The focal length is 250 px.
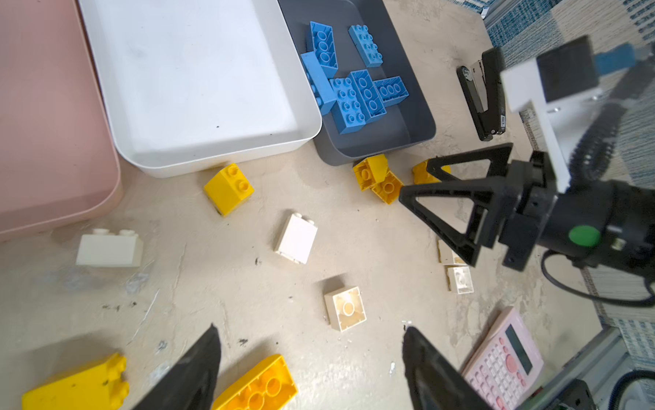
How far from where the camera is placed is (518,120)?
1.920 ft

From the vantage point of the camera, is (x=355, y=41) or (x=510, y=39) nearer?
(x=355, y=41)

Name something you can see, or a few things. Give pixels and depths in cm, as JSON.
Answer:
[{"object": "long yellow lego", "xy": [255, 392], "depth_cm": 19.6}]

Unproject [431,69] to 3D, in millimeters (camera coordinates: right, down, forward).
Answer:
(195, -240, 471)

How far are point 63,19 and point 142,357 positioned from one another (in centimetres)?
28.5

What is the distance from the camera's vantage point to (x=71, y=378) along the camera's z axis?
0.465 ft

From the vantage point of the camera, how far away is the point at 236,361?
0.693 feet

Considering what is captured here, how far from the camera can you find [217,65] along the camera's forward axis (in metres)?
0.263

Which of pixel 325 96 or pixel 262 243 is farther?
pixel 325 96

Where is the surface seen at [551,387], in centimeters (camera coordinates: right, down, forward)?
(33.2, 25.4, 40.0)

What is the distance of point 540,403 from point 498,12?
0.784 m

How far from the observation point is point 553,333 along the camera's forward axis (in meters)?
0.438

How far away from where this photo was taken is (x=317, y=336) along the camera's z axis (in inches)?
9.82

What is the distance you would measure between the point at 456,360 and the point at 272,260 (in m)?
0.267

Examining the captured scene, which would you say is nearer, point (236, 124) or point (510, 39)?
point (236, 124)

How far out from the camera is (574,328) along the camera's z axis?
0.470 m

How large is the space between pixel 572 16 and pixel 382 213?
2.094 feet

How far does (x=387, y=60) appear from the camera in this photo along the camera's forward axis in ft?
1.279
